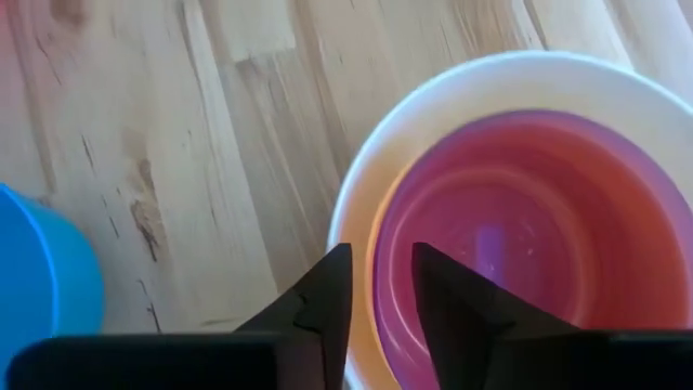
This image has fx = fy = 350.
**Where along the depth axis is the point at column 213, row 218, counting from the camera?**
6.8 in

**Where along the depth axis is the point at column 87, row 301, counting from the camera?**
5.6 in

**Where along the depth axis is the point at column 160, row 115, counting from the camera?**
7.0 in

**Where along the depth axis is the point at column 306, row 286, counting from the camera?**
3.0 in

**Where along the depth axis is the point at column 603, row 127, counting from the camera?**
5.3 in

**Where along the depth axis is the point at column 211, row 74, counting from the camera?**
7.2 in

